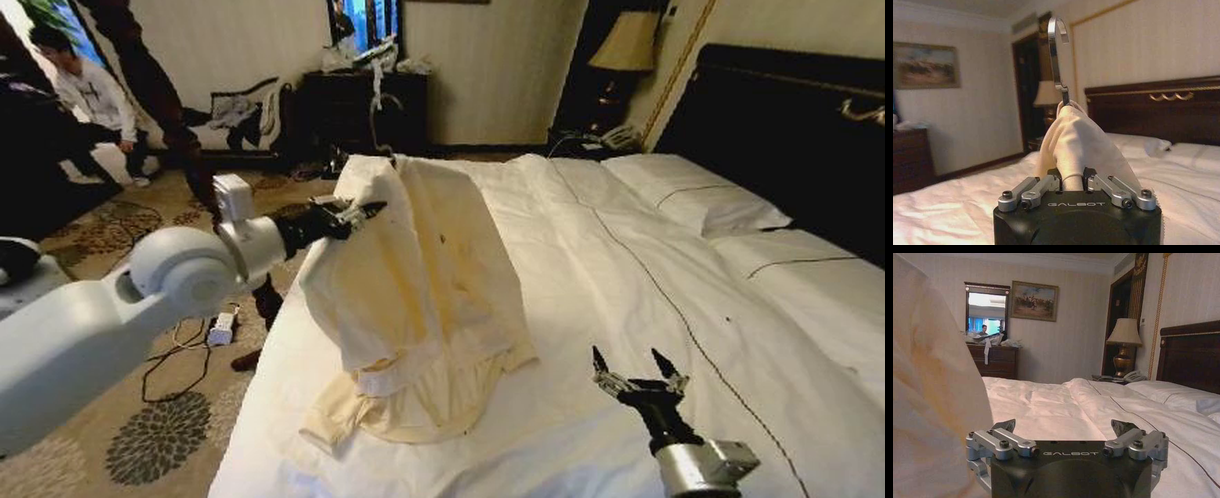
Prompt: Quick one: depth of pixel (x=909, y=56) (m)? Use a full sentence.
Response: From the viewpoint of this photo, pixel (x=909, y=56) is 2.86 m away.

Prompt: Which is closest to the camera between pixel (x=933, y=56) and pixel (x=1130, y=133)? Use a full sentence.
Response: Out of pixel (x=933, y=56) and pixel (x=1130, y=133), closest to the camera is pixel (x=1130, y=133).

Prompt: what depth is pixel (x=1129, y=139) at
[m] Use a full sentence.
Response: Looking through the camera, pixel (x=1129, y=139) is about 1.95 m away.

